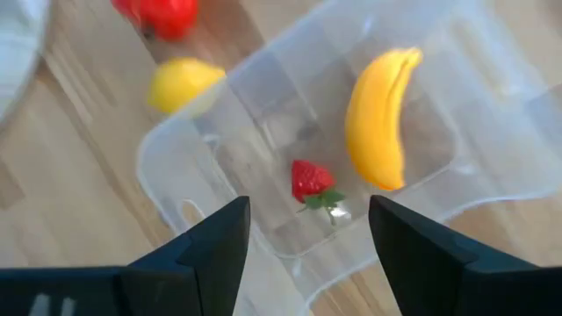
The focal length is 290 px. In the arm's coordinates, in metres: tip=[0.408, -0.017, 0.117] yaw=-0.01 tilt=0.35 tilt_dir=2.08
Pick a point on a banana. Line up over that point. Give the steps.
Banana: pixel (380, 118)
Going straight down, the gripper lands at: (323, 178)
Offset right in the image ≈ 0.037 m
Offset up in the image ≈ 0.041 m
Image right, in the arm's axes = (cos(yaw), sin(yaw)) = (cos(-0.01), sin(-0.01)) = (1.000, -0.010)
Image up, in the arm's axes = (-sin(yaw), cos(yaw)) = (0.010, 1.000)
Move = offset right · image right + offset up · image up = 0.037 · (1.000, -0.010) + 0.041 · (0.010, 1.000) = (0.037, 0.041) m
New position = tip + move = (0.408, -0.017) + (0.037, 0.041) = (0.445, 0.024) m
Distance to move = √(0.037² + 0.041²) = 0.055 m
Already lined up (within 0.02 m)? 0.055 ≥ 0.02, so no
